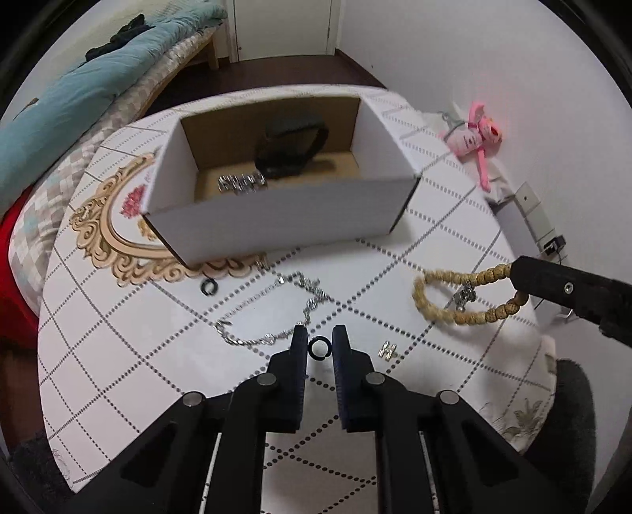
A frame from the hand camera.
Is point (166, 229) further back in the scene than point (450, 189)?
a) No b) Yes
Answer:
a
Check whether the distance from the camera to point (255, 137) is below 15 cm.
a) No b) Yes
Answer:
a
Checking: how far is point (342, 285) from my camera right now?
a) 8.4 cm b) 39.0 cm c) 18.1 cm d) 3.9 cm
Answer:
c
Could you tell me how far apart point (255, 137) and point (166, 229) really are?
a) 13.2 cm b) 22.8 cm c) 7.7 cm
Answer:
a
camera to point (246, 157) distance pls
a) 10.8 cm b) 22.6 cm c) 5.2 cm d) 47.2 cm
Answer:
b
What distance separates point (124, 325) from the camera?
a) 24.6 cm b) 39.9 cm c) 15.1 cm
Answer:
c
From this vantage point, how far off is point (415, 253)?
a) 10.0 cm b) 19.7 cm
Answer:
b
